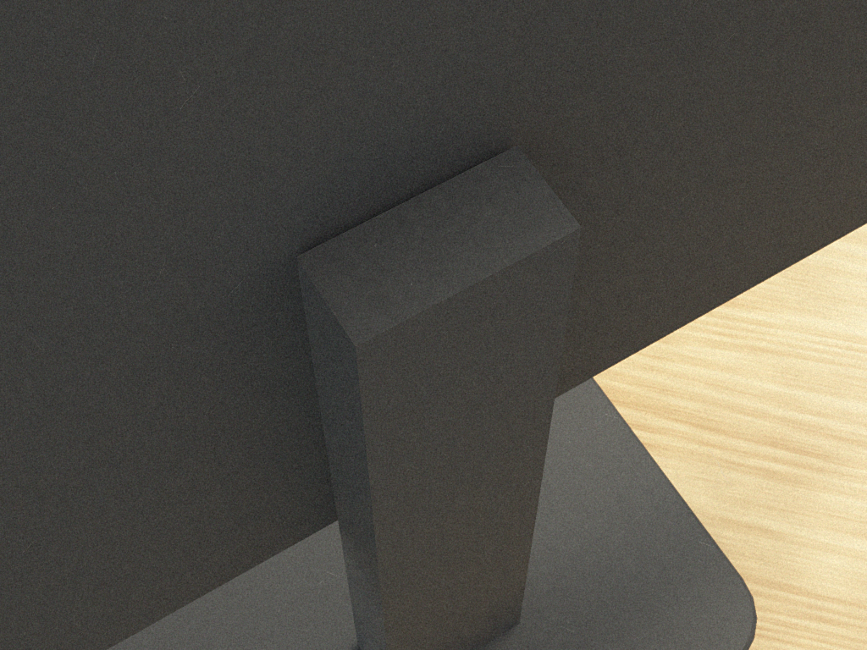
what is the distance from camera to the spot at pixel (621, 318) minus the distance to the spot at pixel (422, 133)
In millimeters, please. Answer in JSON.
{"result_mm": 138}

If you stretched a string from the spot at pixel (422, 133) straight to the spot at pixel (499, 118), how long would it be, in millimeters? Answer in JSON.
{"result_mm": 21}

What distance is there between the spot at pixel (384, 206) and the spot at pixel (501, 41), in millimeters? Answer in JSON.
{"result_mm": 46}

